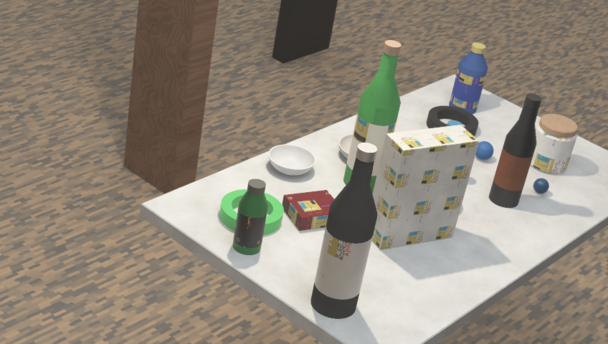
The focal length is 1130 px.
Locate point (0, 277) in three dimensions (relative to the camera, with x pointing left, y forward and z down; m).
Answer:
(0.799, 2.973, 0.278)

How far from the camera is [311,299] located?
1.851 m

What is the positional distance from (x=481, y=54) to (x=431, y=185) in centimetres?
59.4

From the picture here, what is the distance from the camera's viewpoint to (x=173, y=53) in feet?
10.551

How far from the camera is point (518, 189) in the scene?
7.220ft

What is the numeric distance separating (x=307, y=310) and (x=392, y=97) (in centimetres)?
46.9

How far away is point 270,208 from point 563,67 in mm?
2987

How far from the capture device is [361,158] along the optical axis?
170.4 centimetres

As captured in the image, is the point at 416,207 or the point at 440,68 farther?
the point at 440,68

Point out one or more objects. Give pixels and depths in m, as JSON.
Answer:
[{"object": "ball", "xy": [485, 150], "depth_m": 2.344}]

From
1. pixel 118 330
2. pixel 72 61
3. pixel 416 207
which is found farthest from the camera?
pixel 72 61

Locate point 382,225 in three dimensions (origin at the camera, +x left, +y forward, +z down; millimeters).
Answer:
(-139, 2001, 95)

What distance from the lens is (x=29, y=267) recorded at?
9.937ft

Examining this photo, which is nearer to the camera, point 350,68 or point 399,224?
point 399,224

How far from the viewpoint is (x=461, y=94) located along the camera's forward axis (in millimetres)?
2519

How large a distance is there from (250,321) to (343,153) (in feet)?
2.870

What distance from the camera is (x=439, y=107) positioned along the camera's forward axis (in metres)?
2.497

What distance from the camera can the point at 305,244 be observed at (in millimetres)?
1999
